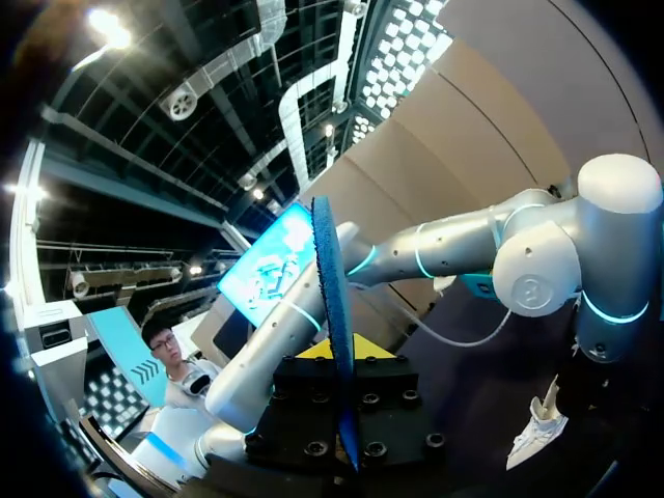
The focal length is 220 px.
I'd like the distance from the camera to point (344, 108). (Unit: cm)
556.9 centimetres
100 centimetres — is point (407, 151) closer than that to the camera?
no
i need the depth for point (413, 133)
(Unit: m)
2.157 metres
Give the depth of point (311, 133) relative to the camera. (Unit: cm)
583.1 centimetres
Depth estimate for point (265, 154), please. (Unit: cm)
526.1 centimetres
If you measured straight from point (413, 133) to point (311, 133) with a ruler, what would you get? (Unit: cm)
469.8 centimetres
